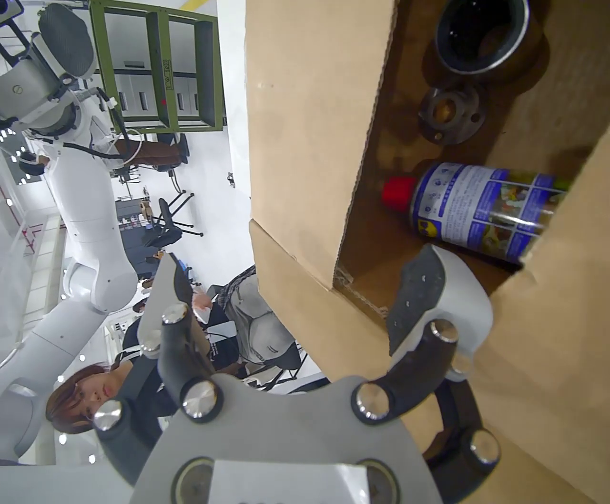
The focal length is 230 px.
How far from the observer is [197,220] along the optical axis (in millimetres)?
3199

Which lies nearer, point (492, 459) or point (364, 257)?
point (492, 459)

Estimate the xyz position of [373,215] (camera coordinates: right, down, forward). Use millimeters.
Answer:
(78, -29, 228)

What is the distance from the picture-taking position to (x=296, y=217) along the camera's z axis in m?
0.156

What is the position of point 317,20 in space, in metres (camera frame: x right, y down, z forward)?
(0.009, -0.094, 0.089)

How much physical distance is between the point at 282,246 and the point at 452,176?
14.1cm

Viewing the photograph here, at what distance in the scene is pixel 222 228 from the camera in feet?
8.334

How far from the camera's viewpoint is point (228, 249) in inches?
100.61

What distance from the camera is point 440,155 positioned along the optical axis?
21.1 centimetres

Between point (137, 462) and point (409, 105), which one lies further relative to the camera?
point (409, 105)

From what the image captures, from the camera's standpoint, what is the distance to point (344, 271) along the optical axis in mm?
170

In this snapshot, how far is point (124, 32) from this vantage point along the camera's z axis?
45.27 inches

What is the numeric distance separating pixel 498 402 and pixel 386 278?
90mm

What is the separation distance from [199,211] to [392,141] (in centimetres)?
314.9

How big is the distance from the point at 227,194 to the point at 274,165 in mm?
2186

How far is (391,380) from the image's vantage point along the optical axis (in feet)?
0.201

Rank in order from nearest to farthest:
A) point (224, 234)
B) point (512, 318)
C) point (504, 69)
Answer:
point (512, 318)
point (504, 69)
point (224, 234)

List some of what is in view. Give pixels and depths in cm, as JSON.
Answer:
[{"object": "box", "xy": [305, 143], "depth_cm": 12.2}, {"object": "blue red-capped spray can", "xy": [476, 210], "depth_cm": 14.8}]
